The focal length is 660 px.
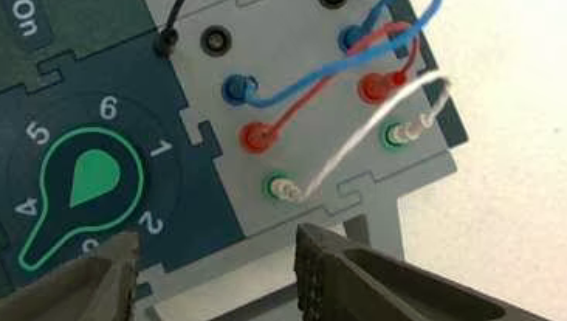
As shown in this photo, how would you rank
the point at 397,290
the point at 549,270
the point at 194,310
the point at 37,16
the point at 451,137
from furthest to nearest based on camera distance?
the point at 549,270, the point at 194,310, the point at 451,137, the point at 37,16, the point at 397,290

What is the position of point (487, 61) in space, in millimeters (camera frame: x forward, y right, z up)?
(404, 116, 58)

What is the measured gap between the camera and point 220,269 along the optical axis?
0.934 ft

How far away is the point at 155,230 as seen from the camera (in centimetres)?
27.9

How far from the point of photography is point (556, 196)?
0.411 metres

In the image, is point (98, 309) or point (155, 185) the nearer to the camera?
point (98, 309)

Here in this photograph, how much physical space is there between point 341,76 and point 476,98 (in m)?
0.137

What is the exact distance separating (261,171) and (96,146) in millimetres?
73

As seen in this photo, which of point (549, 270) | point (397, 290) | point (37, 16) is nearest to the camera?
point (397, 290)

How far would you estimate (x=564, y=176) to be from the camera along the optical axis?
0.413 meters

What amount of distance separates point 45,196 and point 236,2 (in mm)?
117

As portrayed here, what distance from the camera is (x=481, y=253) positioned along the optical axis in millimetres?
402

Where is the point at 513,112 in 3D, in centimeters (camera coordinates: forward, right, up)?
(40.7, 13.0, 2.8)

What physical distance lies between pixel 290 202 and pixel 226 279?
7.4 cm

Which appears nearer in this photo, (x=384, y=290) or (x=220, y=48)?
(x=384, y=290)

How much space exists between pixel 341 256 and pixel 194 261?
0.172 meters

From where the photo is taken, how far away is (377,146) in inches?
11.78

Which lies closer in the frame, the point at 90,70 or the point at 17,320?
the point at 17,320

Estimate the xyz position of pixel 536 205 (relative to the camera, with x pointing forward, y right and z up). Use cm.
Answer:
(40.9, 14.3, -2.5)

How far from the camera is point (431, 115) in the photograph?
30.0cm

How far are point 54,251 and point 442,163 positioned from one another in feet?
0.561

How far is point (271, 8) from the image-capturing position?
29.1 centimetres

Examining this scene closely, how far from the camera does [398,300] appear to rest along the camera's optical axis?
3.92 inches
